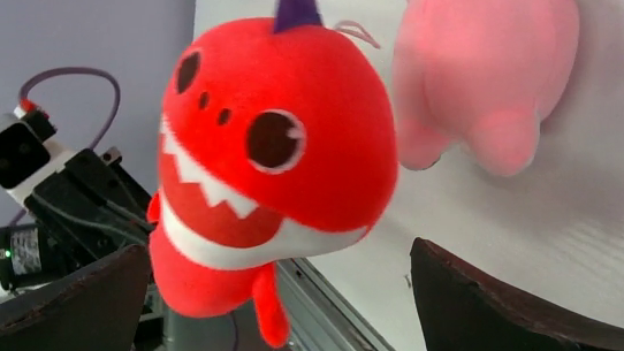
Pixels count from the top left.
> If you faced the camera, which of your ears, left or right, would be nearer to the pink striped animal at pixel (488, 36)?
left
> Which way should the gripper drift, right or left, to bump into the pink striped animal?
right
